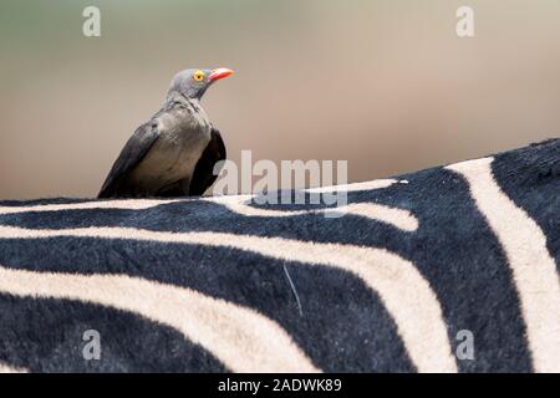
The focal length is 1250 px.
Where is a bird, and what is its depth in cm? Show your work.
Location: (172, 146)
Endpoints: (136, 197), (225, 69)
Apparent span = √((225 − 136)² + (197 − 69)²) = 156 px
True span ≈ 10.5 cm
Distance = focal length × true span / apparent span = 1250 × 10.5 / 156 = 84.1 cm
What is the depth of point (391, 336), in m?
0.505
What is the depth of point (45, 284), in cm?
51.9
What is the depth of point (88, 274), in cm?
52.4
